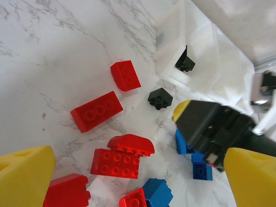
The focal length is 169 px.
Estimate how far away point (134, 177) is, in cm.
23.1
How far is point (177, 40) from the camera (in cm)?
30.0
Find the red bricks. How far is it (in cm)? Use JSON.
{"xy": [97, 111], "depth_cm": 22.1}
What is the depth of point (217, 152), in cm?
17.6
